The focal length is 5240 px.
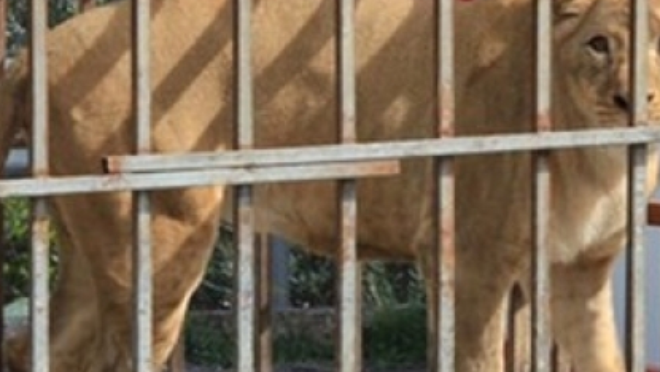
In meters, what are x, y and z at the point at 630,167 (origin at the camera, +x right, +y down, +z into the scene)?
(0.67, -0.04, 11.66)

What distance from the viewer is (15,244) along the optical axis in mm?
20248

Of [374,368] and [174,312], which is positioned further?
[374,368]

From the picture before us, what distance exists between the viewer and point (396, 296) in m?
22.8

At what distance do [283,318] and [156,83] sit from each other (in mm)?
8514

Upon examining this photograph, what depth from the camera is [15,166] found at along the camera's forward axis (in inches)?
747

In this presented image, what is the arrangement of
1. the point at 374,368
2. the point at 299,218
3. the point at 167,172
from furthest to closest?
the point at 374,368 → the point at 299,218 → the point at 167,172

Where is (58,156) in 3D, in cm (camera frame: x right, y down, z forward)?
(-64, -7, 1236)

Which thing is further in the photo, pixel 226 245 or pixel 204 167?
pixel 226 245

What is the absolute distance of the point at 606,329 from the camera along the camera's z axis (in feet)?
41.8

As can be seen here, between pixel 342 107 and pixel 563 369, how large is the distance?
2.86 meters

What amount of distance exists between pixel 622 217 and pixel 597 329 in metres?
0.42

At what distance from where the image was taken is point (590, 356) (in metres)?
12.7

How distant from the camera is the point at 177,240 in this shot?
484 inches

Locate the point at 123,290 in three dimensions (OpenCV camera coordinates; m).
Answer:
(-0.49, 0.24, 12.32)

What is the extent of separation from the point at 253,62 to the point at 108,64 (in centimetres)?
35

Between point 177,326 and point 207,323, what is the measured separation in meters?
8.38

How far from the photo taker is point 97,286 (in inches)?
490

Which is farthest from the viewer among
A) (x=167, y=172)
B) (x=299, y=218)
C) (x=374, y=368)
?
(x=374, y=368)

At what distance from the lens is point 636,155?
11656 mm

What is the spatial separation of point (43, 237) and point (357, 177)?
30.7 inches

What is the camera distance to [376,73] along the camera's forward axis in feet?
41.7
